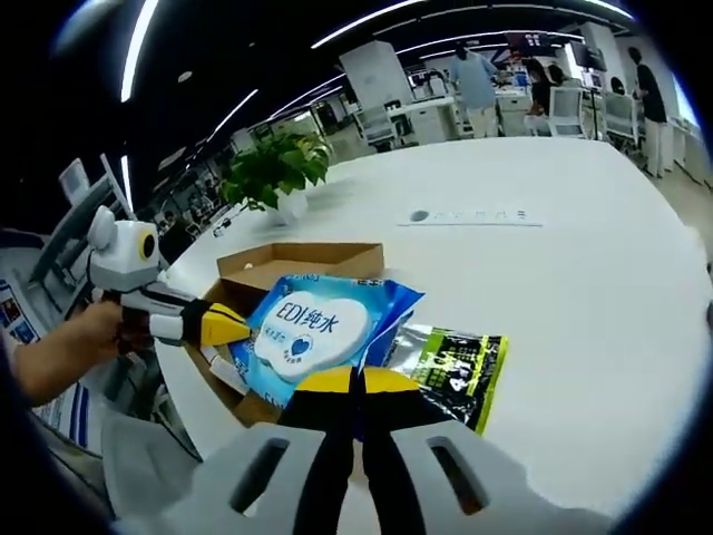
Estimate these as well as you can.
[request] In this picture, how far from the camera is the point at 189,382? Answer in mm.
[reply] 350 mm
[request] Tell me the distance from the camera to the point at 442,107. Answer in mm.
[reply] 2438 mm
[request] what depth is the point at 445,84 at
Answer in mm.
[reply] 3626 mm
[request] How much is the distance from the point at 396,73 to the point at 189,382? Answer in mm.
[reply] 6021 mm
